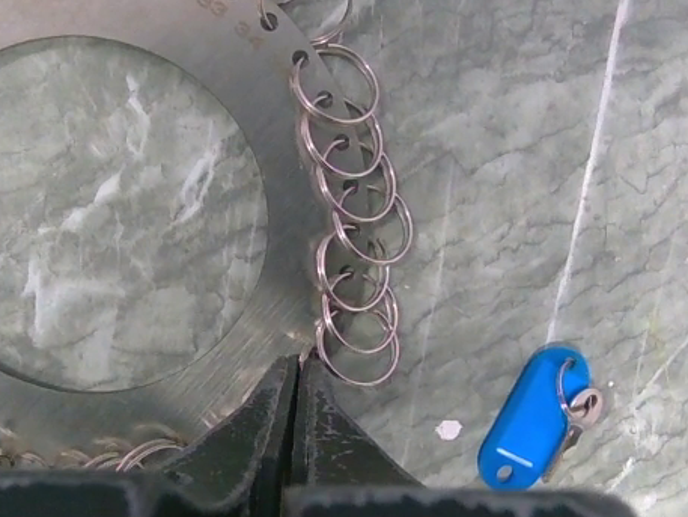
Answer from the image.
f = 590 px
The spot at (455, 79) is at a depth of 16.6 centimetres.
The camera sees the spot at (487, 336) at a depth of 17.4 centimetres.
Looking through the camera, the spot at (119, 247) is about 14.8 centimetres away.
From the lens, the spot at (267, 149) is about 15.5 centimetres away.
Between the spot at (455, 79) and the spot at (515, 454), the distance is 11.1 centimetres.
